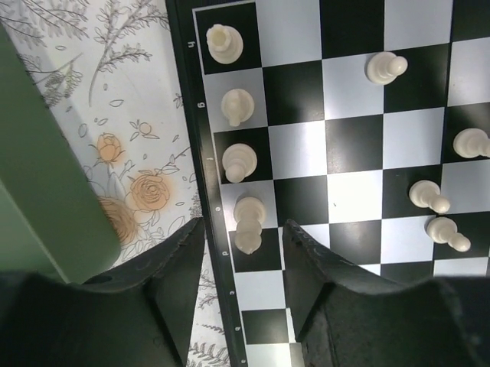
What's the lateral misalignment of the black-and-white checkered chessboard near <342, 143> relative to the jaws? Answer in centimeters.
Approximately 5.6 centimeters right.
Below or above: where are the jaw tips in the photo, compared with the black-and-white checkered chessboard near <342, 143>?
The jaw tips appear below the black-and-white checkered chessboard near <342, 143> in the photo.
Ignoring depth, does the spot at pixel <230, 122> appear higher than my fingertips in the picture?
Yes.
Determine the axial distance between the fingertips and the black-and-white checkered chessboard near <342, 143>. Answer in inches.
Estimated 1.8 inches.
